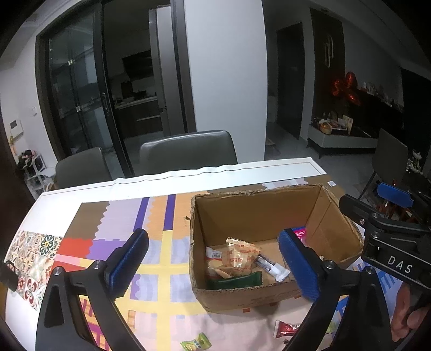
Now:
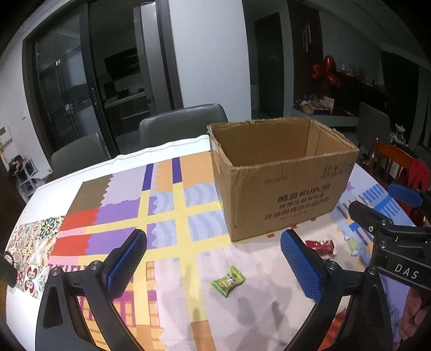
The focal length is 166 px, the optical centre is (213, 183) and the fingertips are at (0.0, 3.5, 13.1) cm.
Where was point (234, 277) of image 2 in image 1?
[200, 344]
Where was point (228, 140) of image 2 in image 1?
[216, 210]
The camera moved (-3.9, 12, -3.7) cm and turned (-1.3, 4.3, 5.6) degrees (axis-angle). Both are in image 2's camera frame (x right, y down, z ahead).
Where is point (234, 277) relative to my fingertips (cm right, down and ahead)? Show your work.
In image 1: (200, 344)
Lens distortion: too large to triangulate
Depth ≈ 21.3 cm
Right of the camera ≈ 3.1 cm
Down from the camera ≈ 13.6 cm
From the fingertips = (right, down, depth) - fingertips = (3.1, 13.6, 21.3) - (0.0, 3.5, 13.1) = (3.1, 10.1, 8.2) cm
If I closed now, would that point be between the fingertips? no
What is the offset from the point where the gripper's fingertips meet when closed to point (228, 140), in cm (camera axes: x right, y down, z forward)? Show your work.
In image 1: (216, 210)
Lens distortion: small
Corrected for the turn = (216, 210) rotated by (1.3, -4.3, -5.6) degrees = (206, 206)
Parallax in y = 206 - 140 = 66 px
Pixels from centre = 206 - 183 = 23 px
Depth = (focal length · move down - pixels from centre · move ahead) / parallax = (166 · 12 - 23 · (-3.7)) / 66 = (1992 - (-85.1)) / 66 = 2077.1 / 66 = 31.5 cm
Right of the camera ≈ 3.0 cm
Down from the camera ≈ -8.3 cm
From the fingertips = (right, down, depth) - fingertips = (3.0, -8.3, 31.5) - (0.0, 3.5, 13.1) = (3.0, -11.8, 18.4) cm
If I closed now, would that point be between the fingertips? no
